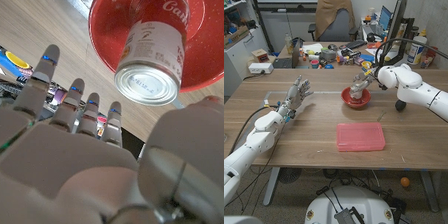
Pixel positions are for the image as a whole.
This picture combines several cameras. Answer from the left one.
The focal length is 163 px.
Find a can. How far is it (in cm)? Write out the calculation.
Pixel: (156, 53)
Edge pixels: (125, 43), (184, 51)
Apparent span = sqrt((184 - 125)**2 + (51 - 43)**2) = 60 px
Real span ~ 5.5 cm
Depth = focal length * real span / apparent span = 163 * 5.5 / 60 = 14.9 cm
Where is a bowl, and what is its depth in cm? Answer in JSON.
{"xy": [223, 26], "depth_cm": 16.6}
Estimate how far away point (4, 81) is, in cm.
95.6
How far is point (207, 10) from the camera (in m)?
0.176
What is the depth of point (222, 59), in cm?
17.7
